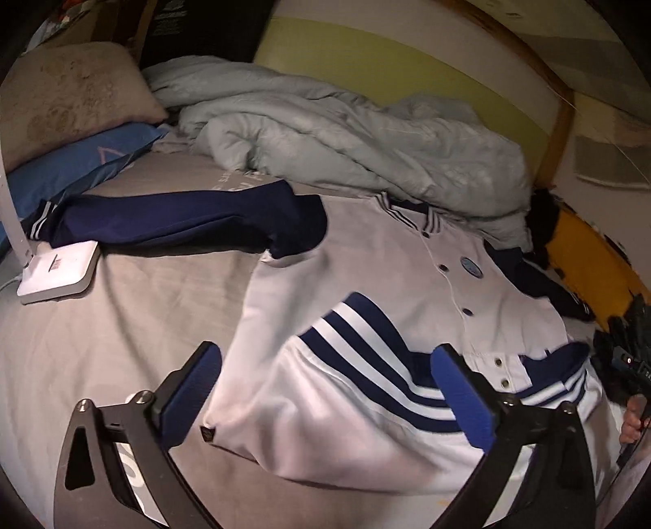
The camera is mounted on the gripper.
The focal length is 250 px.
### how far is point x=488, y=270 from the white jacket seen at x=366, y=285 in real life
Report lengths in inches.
13.1 inches

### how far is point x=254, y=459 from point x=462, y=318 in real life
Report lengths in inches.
12.1 inches

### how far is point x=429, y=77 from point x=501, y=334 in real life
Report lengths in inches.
36.8 inches

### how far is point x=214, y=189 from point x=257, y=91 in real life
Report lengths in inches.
12.6 inches

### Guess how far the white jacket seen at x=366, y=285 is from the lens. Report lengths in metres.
0.324 metres

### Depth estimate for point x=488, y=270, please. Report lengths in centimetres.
46.0 centimetres

